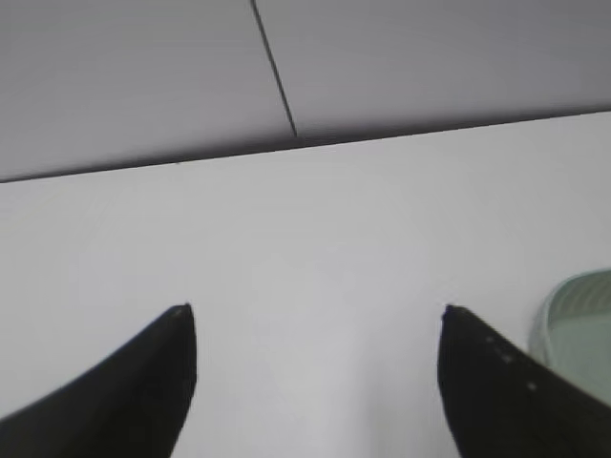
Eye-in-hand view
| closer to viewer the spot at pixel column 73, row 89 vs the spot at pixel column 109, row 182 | The spot at pixel column 73, row 89 |
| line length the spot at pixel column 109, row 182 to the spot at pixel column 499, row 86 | 14.6 inches |
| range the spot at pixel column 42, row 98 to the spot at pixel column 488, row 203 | 14.8 inches |
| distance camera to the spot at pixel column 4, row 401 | 15.8 inches |
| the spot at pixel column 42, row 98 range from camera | 15.0 inches |
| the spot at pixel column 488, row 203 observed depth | 15.6 inches |
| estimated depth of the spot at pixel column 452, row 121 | 17.6 inches |
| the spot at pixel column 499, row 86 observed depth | 15.9 inches |
